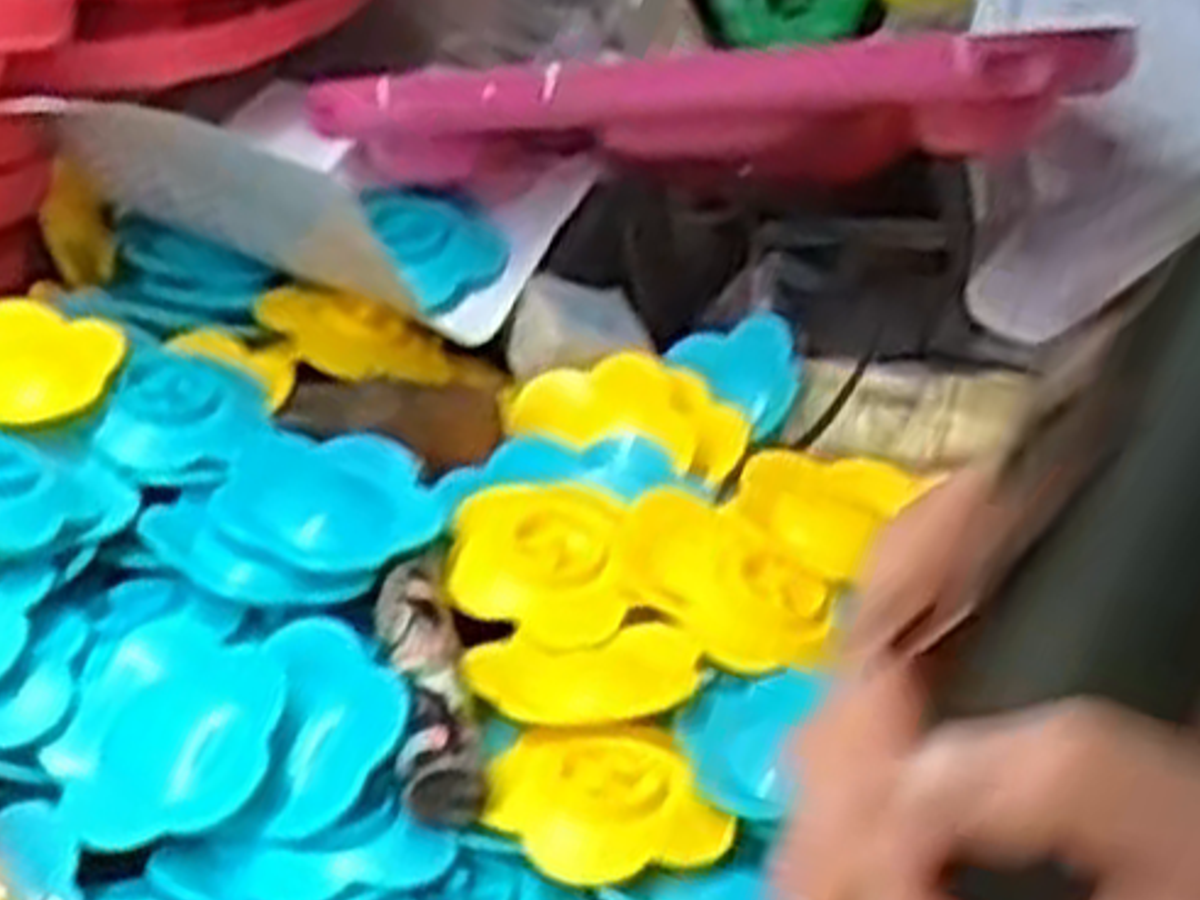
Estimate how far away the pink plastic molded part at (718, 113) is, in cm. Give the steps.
Edges: (314, 129), (1133, 66)
Physical size ≈ 32.3 cm
Apparent size = sqrt((1133 - 314)^2 + (129 - 66)^2) = 821 px
Focal length ≈ 1940 px
Depth = focal length * physical size / apparent size = 1940 * 32.3 / 821 = 76.3 cm
